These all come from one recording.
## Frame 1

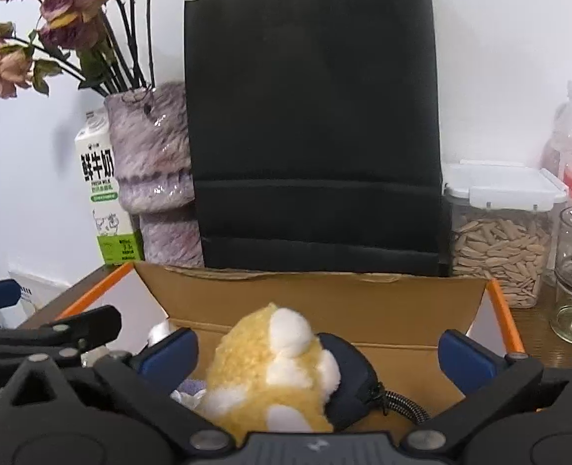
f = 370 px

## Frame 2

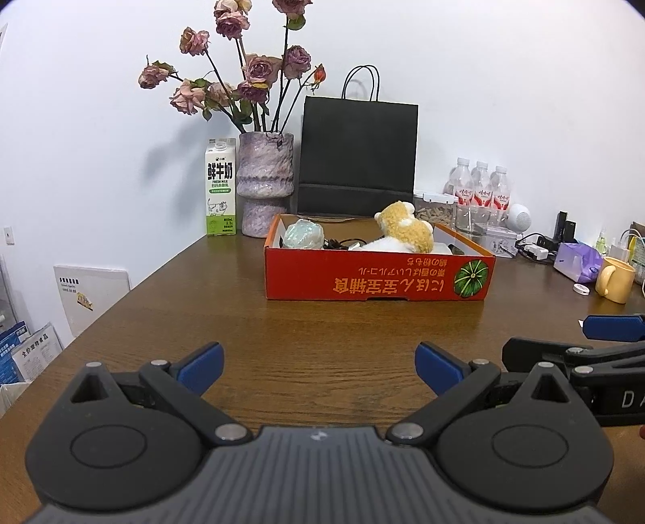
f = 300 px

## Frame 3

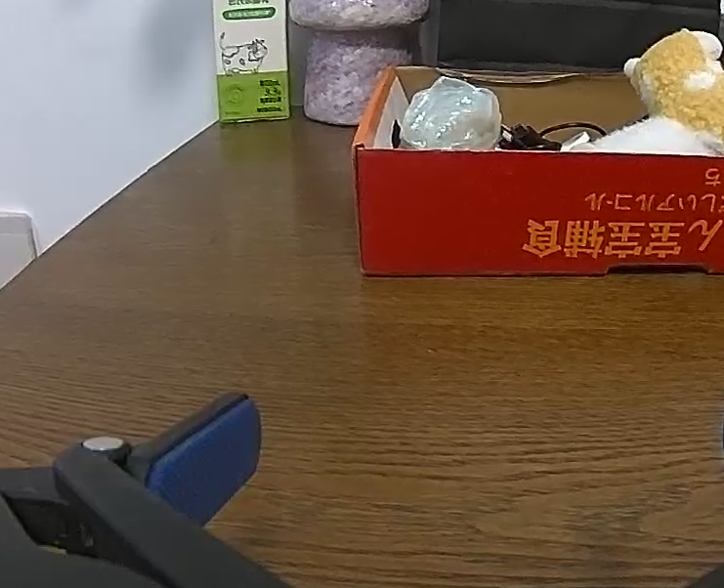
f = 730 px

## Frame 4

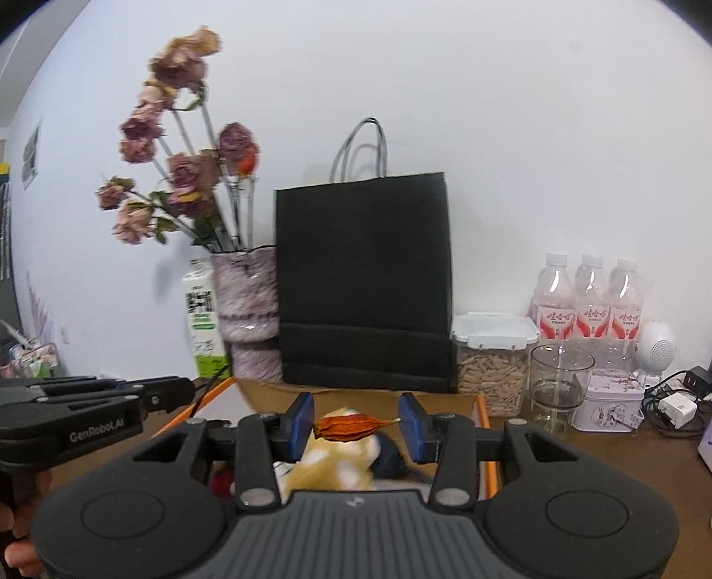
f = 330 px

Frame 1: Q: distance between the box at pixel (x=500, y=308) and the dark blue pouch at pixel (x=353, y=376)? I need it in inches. 4.4 inches.
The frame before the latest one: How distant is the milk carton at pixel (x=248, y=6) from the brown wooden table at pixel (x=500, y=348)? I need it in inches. 19.2 inches.
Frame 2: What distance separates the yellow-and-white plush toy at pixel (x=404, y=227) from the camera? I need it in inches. 15.8 inches.
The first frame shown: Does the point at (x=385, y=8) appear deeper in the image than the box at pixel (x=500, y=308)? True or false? True.
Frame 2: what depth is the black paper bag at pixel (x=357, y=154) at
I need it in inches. 24.7 inches.
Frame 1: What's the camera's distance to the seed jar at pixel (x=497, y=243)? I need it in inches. 11.6 inches.
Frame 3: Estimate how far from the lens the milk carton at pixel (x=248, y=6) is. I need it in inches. 26.3 inches.
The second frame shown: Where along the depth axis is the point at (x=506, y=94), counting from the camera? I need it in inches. 25.0 inches.
